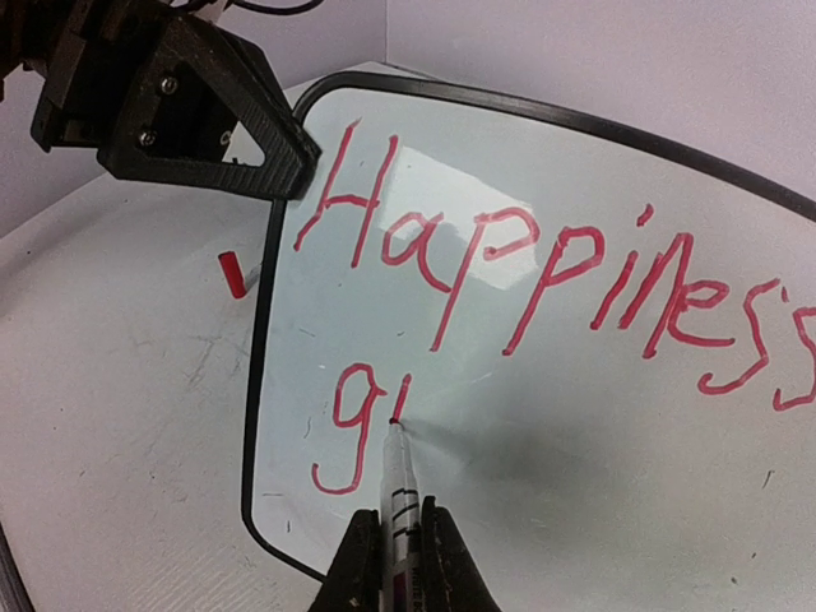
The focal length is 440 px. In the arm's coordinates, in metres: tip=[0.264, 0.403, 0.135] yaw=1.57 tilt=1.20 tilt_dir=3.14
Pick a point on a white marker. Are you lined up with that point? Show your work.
White marker: at (400, 491)
Where the gripper would land, going straight down: (400, 586)
Offset right in the image ~ -0.002 m
Offset up in the image ~ 0.008 m
Image right, in the arm's axes = (cos(yaw), sin(yaw)) = (cos(1.57), sin(1.57)) = (0.001, 1.000)
Image up, in the arm's axes = (-sin(yaw), cos(yaw)) = (-1.000, 0.001)
Move = offset right * image right + offset up * image up = -0.002 * (0.001, 1.000) + 0.008 * (-1.000, 0.001) = (-0.008, -0.002) m
Target = tip + move = (0.264, 0.403) + (-0.008, -0.002) = (0.256, 0.401) m
Distance to move = sqrt((-0.008)**2 + (-0.002)**2) = 0.008 m
Lined up (within 0.02 m)? 0.008 < 0.02, so yes
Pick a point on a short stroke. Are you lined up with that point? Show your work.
Short stroke: at (402, 397)
Where the gripper would land, going straight down: (400, 586)
Offset right in the image ~ -0.001 m
Offset up in the image ~ 0.048 m
Image right, in the arm's axes = (cos(yaw), sin(yaw)) = (cos(1.57), sin(1.57)) = (0.001, 1.000)
Image up, in the arm's axes = (-sin(yaw), cos(yaw)) = (-1.000, 0.001)
Move = offset right * image right + offset up * image up = -0.001 * (0.001, 1.000) + 0.048 * (-1.000, 0.001) = (-0.048, -0.001) m
Target = tip + move = (0.264, 0.403) + (-0.048, -0.001) = (0.216, 0.402) m
Distance to move = sqrt((-0.048)**2 + (-0.001)**2) = 0.048 m
Lined up (within 0.02 m)? 0.048 >= 0.02, so no
